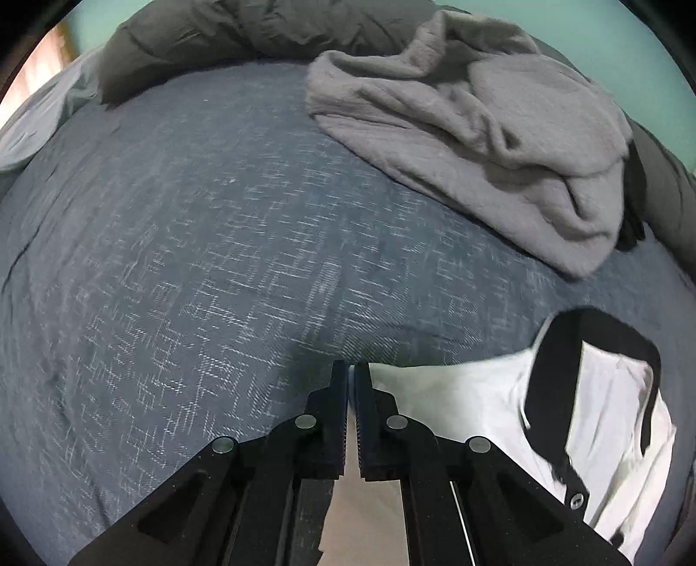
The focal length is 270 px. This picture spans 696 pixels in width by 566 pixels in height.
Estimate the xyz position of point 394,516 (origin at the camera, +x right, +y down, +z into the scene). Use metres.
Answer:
(0.024, 0.113, 0.102)

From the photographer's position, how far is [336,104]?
203mm

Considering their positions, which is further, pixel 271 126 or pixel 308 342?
pixel 271 126

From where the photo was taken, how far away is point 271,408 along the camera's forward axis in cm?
12.2

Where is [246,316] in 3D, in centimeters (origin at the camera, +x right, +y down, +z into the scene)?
(-5.6, 1.1, 14.1)

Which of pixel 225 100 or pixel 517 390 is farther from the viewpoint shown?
pixel 225 100

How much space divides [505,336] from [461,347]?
0.125ft

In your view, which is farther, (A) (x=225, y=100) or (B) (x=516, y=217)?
(A) (x=225, y=100)

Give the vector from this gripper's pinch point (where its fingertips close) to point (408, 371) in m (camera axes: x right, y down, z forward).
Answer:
(0.033, 0.005, 0.006)

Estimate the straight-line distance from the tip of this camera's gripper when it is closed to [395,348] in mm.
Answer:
30

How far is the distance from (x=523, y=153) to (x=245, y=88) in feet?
1.158

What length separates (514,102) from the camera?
173 mm

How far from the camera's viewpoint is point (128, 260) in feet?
0.483

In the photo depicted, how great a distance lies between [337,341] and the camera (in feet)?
0.462

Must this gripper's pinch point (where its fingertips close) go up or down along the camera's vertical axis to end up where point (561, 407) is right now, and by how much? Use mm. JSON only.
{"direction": "down", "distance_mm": 37}

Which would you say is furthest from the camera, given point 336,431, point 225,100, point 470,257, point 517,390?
point 225,100

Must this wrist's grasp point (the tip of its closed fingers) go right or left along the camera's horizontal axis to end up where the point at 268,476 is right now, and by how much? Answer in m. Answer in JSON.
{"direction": "left", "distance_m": 0.021}

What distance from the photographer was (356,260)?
16.3 cm

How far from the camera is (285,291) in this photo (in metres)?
0.149

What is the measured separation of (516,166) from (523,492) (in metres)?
0.234

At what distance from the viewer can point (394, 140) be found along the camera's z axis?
0.652 ft

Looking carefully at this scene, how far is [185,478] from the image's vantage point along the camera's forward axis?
5.1 cm

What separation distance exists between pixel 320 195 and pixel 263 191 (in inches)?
1.70

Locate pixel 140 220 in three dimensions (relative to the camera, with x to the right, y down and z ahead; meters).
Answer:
(-0.168, -0.062, 0.163)

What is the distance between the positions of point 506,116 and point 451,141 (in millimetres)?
62

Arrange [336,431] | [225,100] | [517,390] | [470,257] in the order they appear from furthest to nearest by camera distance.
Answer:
1. [225,100]
2. [470,257]
3. [517,390]
4. [336,431]

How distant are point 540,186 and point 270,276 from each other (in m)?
0.239
